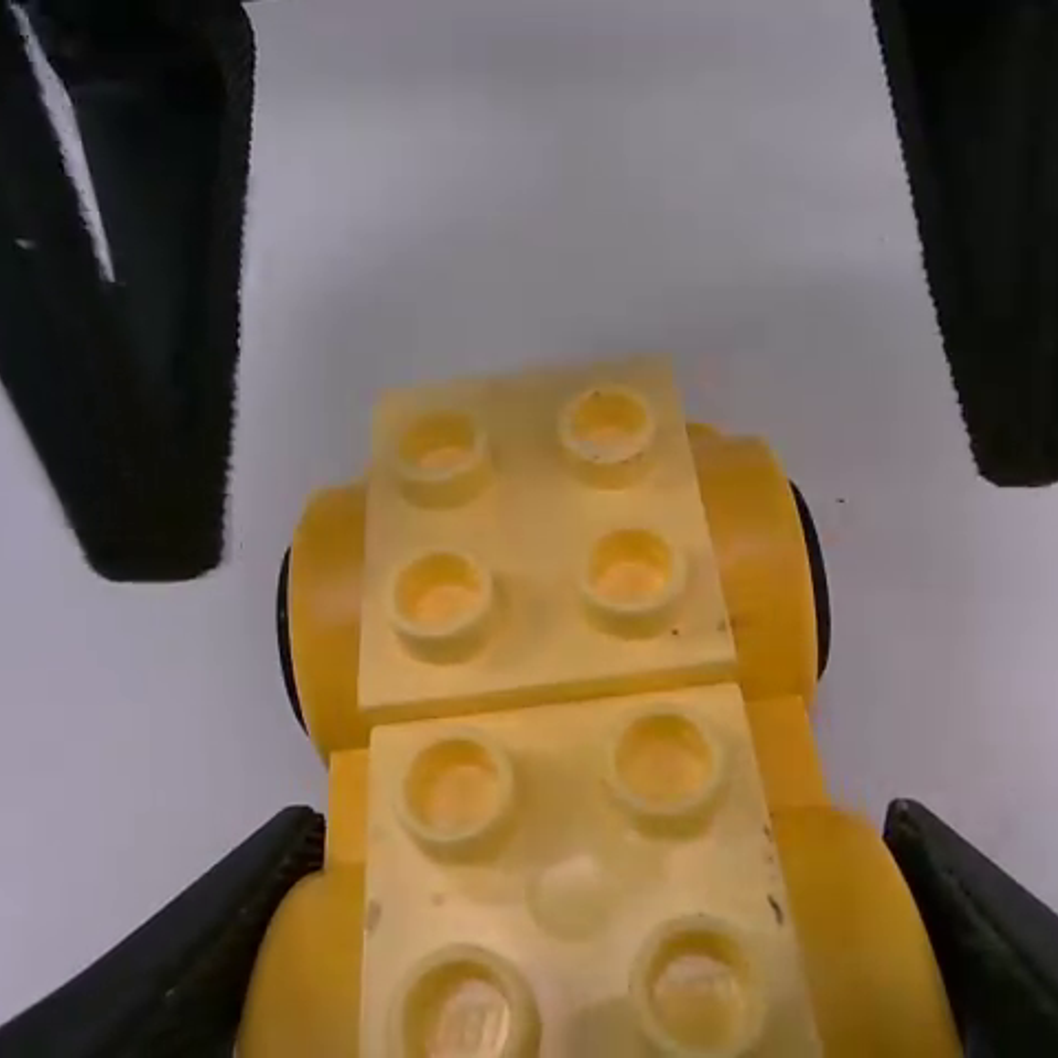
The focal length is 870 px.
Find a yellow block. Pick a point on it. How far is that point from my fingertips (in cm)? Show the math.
Where the fingertips would meet: at (601, 856), depth ≈ 9.5 cm
Yellow block: at (576, 882), depth ≈ 6.4 cm
Ahead = object depth - fingertip depth = 6.4 - 9.5 = -3.1 cm
Right of the fingertips ≈ -0.2 cm
Down from the fingertips ≈ -0.9 cm
Total distance = sqrt(ahead^2 + right^2 + down^2) = sqrt((-3.1)^2 + (-0.2)^2 + (-0.9)^2) = 3.2 cm
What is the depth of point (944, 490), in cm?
13.3
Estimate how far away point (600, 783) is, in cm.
6.8
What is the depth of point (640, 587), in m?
0.078
